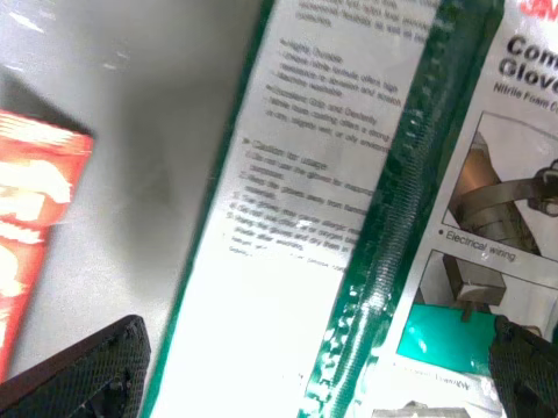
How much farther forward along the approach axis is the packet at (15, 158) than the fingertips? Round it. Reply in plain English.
Ignoring sideways offset, the packet at (15, 158) is ahead of the fingertips along the gripper's pointing direction by 5 centimetres.

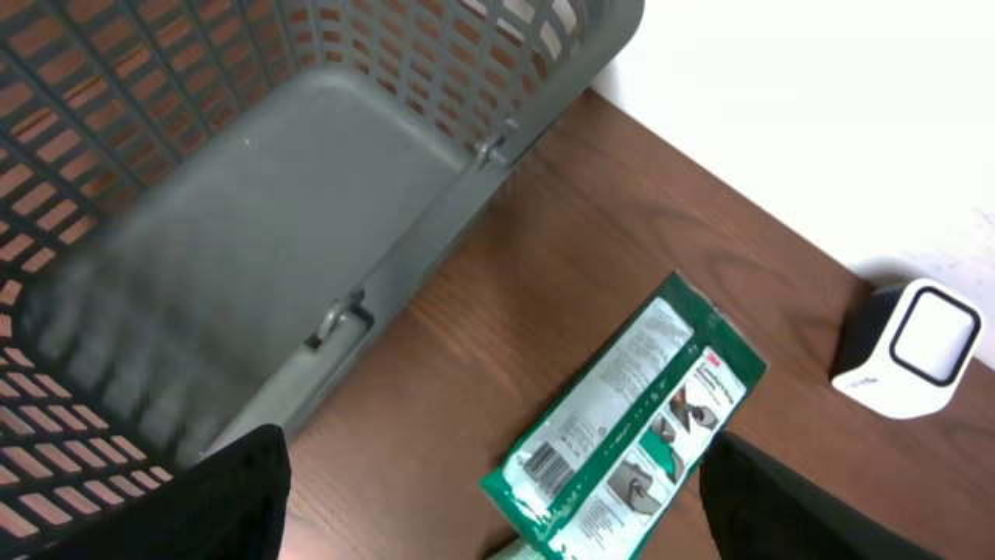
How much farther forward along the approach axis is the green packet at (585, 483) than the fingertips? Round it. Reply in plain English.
Ignoring sideways offset, the green packet at (585, 483) is ahead of the fingertips along the gripper's pointing direction by 23 centimetres.

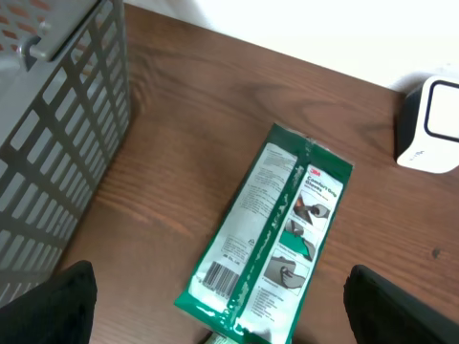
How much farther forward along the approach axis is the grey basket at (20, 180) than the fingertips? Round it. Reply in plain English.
Ignoring sideways offset, the grey basket at (20, 180) is ahead of the fingertips along the gripper's pointing direction by 11 centimetres.

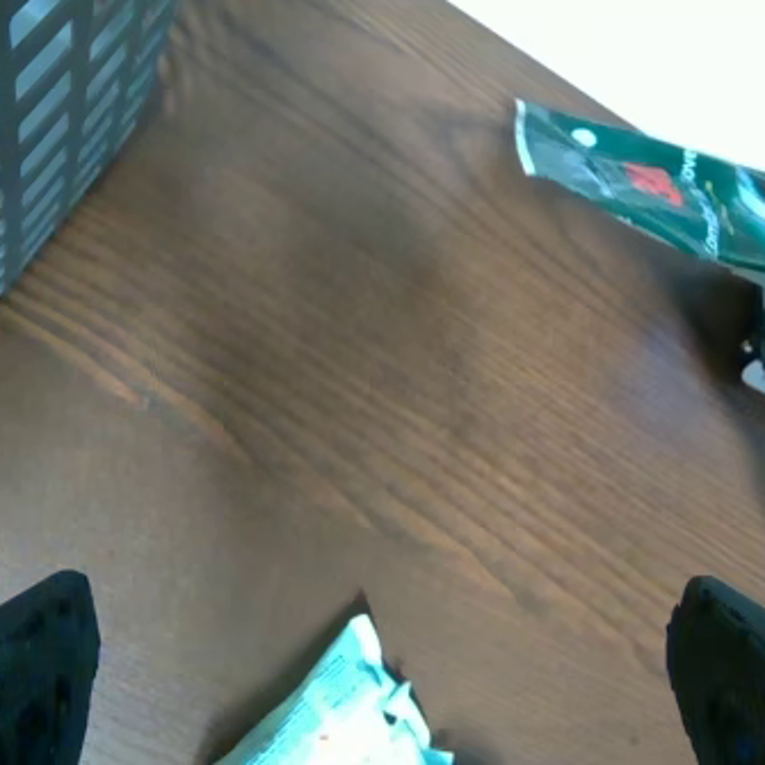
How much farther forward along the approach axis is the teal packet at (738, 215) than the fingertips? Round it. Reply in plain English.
Ignoring sideways offset, the teal packet at (738, 215) is ahead of the fingertips along the gripper's pointing direction by 31 centimetres.

